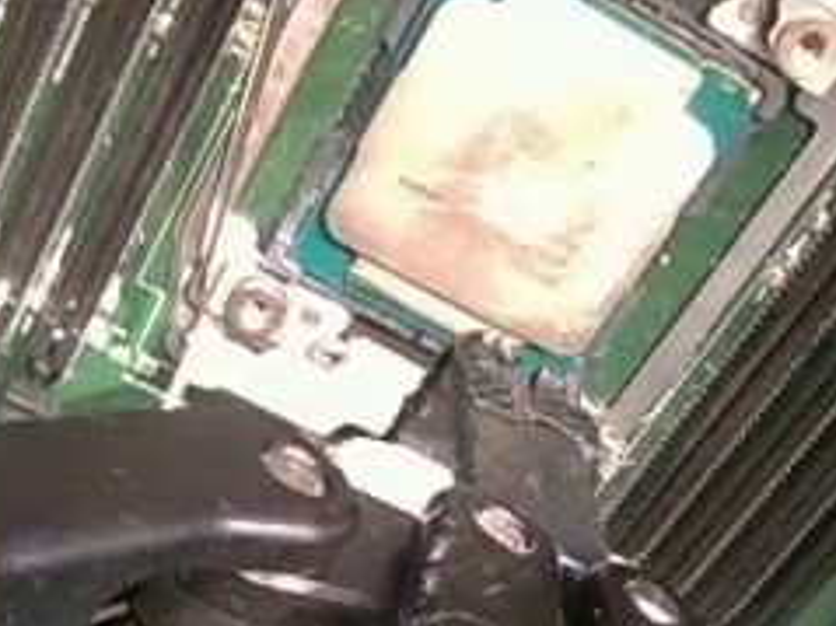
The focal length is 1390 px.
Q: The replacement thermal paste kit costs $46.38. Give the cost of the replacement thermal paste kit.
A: $46.38
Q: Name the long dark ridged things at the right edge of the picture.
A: Memory slots
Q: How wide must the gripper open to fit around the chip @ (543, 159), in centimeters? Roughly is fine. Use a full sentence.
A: The chip @ (543, 159) has a width of 4 centimetres.
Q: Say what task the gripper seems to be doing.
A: Handling a CPU on a motherboard
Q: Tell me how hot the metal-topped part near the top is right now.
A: Can't tell from the photo
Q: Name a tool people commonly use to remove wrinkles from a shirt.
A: A clothes iron
